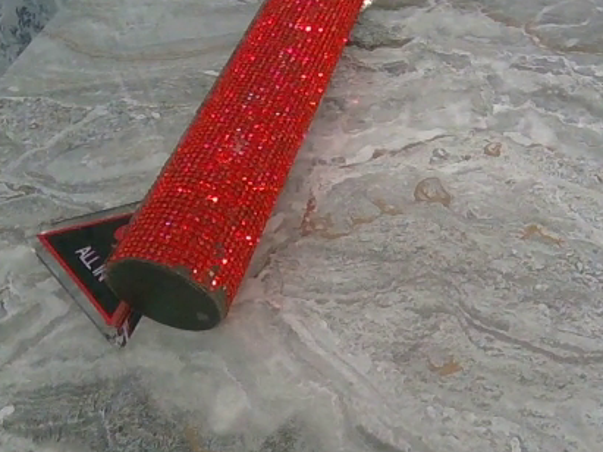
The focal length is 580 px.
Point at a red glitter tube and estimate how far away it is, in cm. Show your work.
Pixel: (250, 132)
Edges: (207, 95), (302, 140)
Apparent size = √((302 - 207)² + (140 - 95)²) = 105 px
Actual size ≈ 3.8 cm
Depth = focal length × actual size / apparent size = 580 × 3.8 / 105 = 21.0 cm
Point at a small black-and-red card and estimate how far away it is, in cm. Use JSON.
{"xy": [81, 263], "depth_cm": 20.5}
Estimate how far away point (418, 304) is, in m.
0.19
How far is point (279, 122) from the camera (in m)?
0.21
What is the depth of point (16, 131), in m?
0.28
